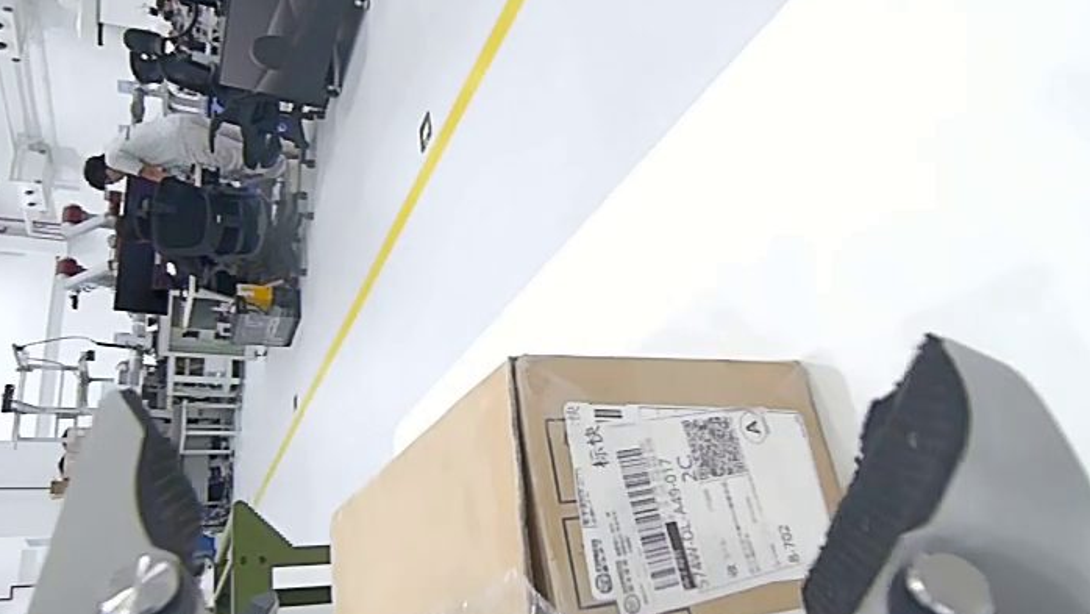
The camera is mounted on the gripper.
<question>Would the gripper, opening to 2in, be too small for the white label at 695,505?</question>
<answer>yes</answer>
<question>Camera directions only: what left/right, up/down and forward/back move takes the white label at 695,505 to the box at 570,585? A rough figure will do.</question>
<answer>left: 2in, down: 1in, back: 1in</answer>
